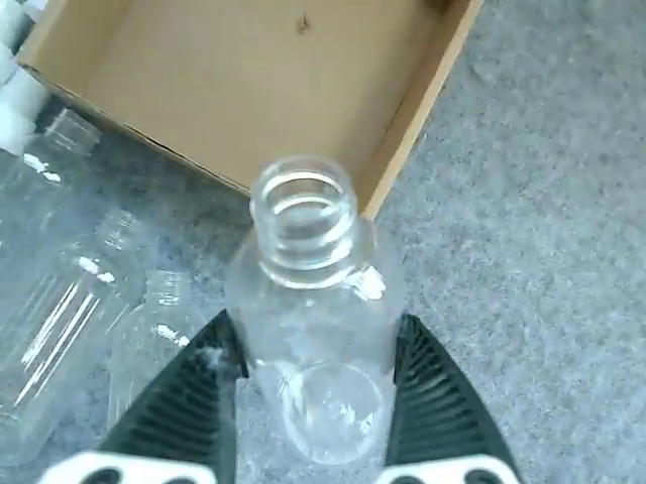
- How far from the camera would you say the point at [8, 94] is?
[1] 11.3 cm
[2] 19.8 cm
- 2
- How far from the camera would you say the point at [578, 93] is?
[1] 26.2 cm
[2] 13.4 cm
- 1
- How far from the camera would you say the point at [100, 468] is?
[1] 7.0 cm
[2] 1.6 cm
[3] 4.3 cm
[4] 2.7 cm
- 1
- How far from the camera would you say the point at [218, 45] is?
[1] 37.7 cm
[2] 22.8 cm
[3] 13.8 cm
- 2
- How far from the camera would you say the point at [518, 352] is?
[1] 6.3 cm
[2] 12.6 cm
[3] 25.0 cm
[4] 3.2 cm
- 3
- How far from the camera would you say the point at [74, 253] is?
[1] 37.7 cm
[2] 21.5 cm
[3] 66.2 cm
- 2
